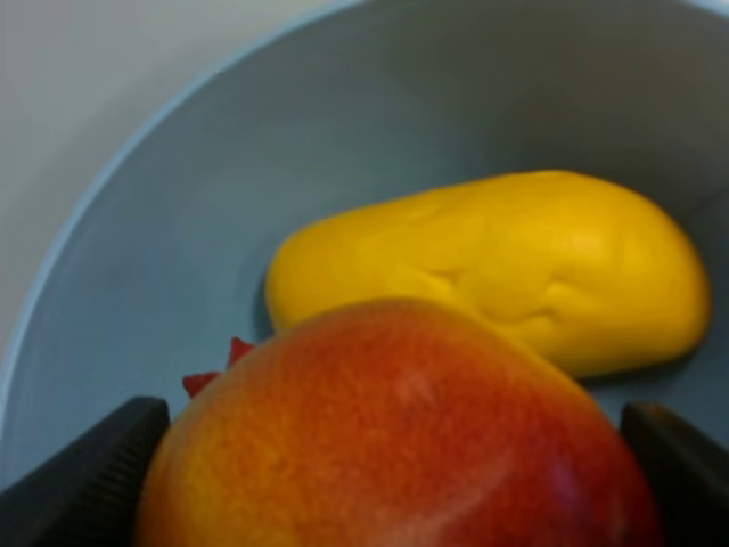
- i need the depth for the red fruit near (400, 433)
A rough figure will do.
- 88 mm
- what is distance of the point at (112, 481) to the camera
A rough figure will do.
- 97 mm
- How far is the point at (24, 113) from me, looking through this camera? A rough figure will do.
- 246 mm
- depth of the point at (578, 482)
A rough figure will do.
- 91 mm
